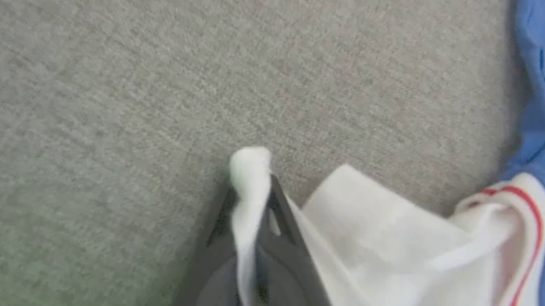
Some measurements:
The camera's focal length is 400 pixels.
Say which is more distant from the camera: the surface at (378, 232) or the surface at (129, 266).
[a] the surface at (378, 232)
[b] the surface at (129, 266)
a
Determine the distance from the white sleeve cloth @ (408, 285) to the surface at (129, 266).
[a] 4.9 cm
[b] 6.9 cm
b
What's the z-distance of the surface at (441, 51) from the camera?
[a] 7.7 cm
[b] 2.5 cm
[c] 4.4 cm
[d] 13.5 cm
d
